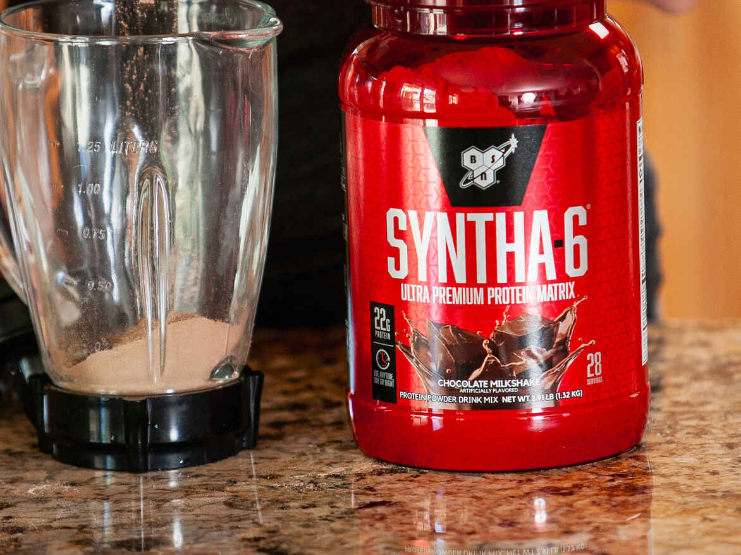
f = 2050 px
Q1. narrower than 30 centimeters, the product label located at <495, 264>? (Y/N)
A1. Y

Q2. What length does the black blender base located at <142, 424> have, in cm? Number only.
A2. 10.8

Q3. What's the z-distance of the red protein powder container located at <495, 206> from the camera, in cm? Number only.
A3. 89.5

